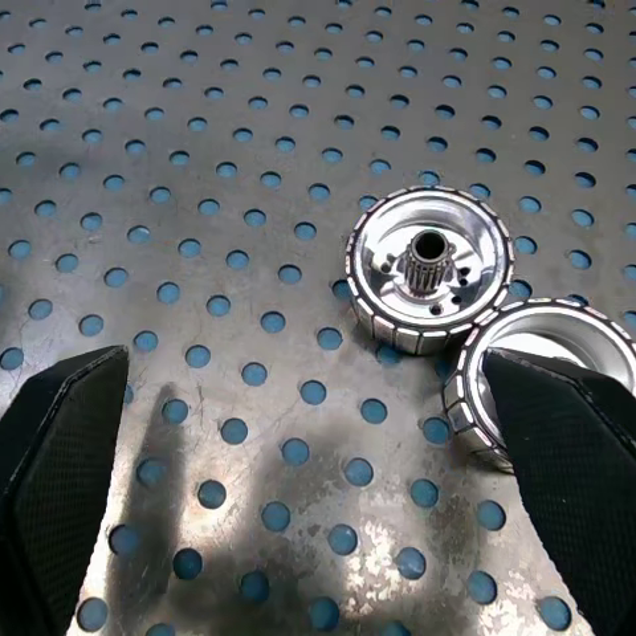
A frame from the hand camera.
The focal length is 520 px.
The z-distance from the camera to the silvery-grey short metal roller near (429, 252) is 5.0 in.
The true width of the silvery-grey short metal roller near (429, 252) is 1.7 in.
